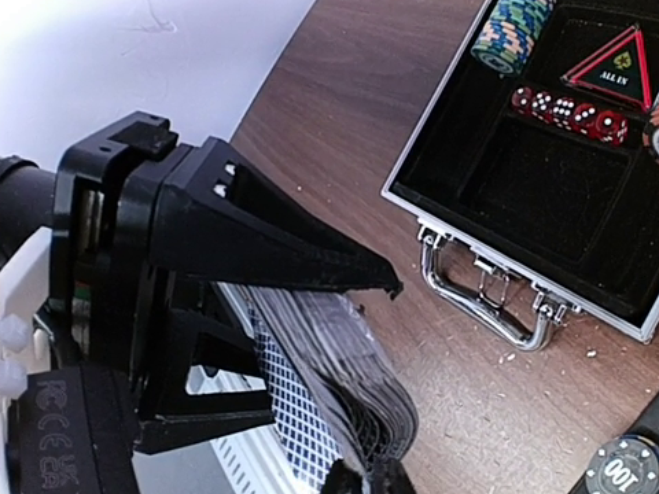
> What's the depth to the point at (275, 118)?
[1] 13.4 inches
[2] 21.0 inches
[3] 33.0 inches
2
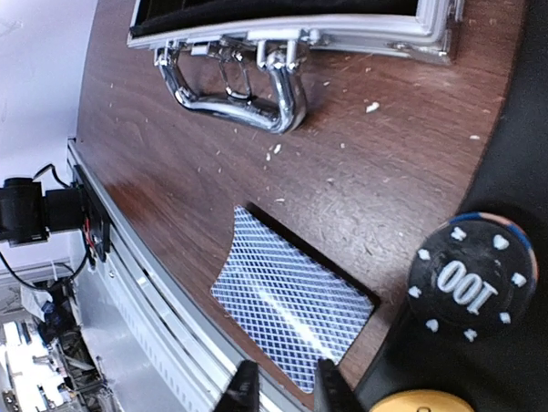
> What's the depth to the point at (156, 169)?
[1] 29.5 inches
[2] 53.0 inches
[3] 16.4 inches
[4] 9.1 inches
4
